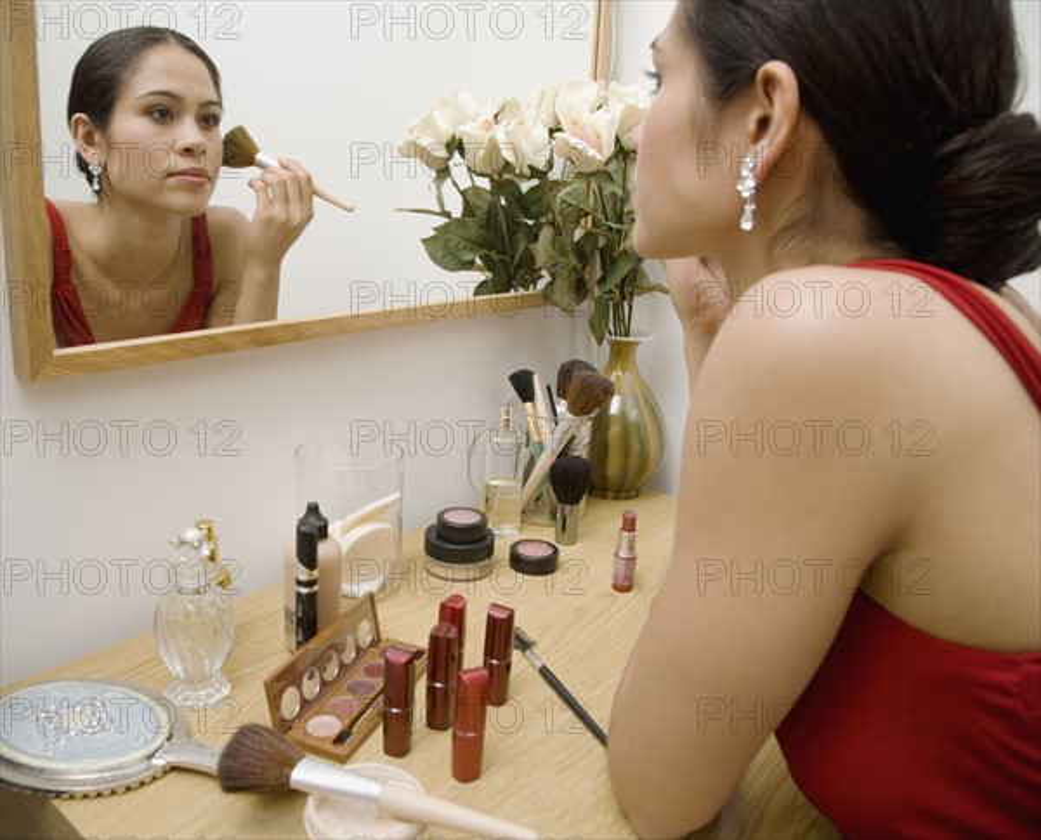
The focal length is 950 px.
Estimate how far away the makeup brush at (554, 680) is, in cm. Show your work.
Edges: (513, 633), (607, 740)
Physical size parallel to the image plane: about 12.2 cm
Apparent size = sqrt((607 - 513)^2 + (740 - 633)^2) = 142 px
Distance from the camera = focal length * physical size / apparent size = 950 * 12.2 / 142 = 81.6 cm
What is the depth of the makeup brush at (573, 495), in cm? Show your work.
Edges: (573, 455), (558, 545)
Physical size parallel to the image plane: about 10.4 cm
Apparent size = sqrt((573 - 558)^2 + (545 - 455)^2) = 91 px
Distance from the camera = focal length * physical size / apparent size = 950 * 10.4 / 91 = 108.6 cm
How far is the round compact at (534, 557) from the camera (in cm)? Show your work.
Edges: (509, 557), (559, 557)
Physical size parallel to the image plane: about 5.4 cm
Apparent size = 559 - 509 = 50 px
Distance from the camera = focal length * physical size / apparent size = 950 * 5.4 / 50 = 102.6 cm
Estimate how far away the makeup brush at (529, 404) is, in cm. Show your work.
Edges: (517, 369), (541, 444)
Physical size parallel to the image plane: about 9.6 cm
Apparent size = sqrt((541 - 517)^2 + (444 - 369)^2) = 79 px
Distance from the camera = focal length * physical size / apparent size = 950 * 9.6 / 79 = 115.4 cm
